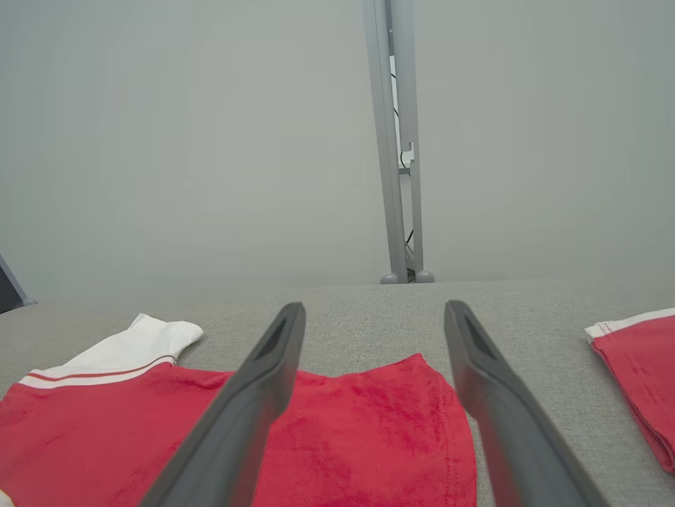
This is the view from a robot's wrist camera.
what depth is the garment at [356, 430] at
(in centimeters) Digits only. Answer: 22
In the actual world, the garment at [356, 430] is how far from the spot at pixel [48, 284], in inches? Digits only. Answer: 39
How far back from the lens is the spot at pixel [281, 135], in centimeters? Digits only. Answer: 67
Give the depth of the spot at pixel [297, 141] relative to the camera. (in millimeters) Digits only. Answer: 667
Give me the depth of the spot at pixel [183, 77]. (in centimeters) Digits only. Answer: 66
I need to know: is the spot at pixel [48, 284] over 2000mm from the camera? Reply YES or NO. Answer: NO
